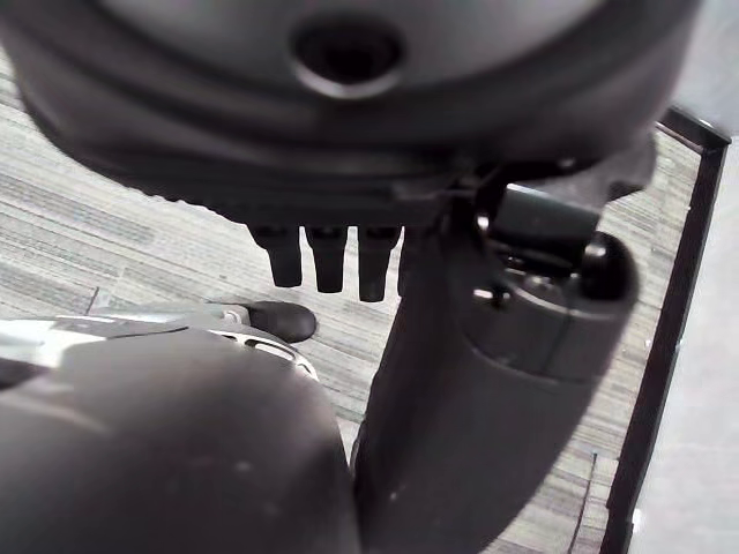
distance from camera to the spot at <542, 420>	0.060 meters.
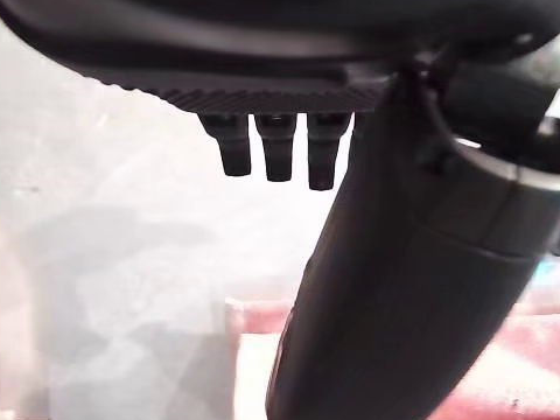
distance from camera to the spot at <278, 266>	0.365 meters.
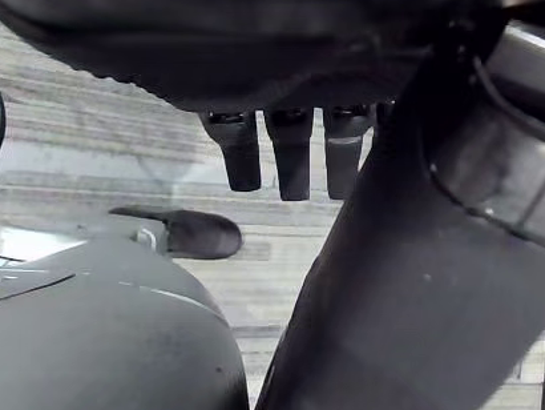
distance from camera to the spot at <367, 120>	0.145 meters.
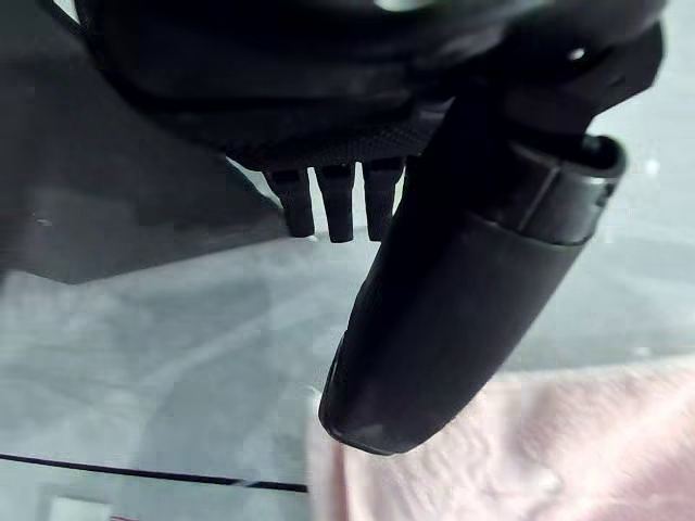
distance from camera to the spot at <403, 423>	0.070 meters.
